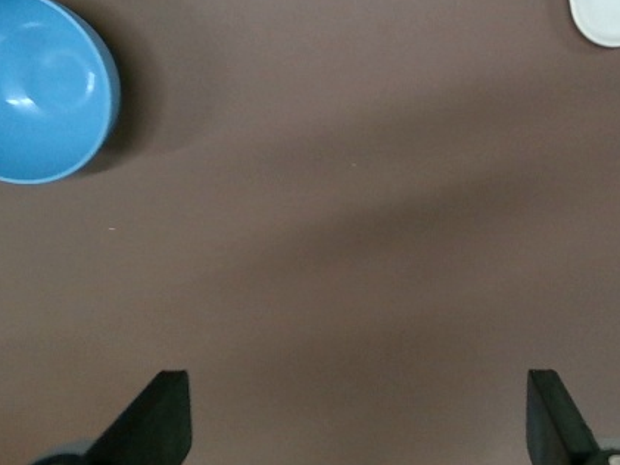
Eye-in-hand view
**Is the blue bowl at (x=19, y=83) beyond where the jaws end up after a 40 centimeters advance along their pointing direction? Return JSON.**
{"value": false}

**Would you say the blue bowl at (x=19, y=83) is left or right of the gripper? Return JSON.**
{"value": "left"}

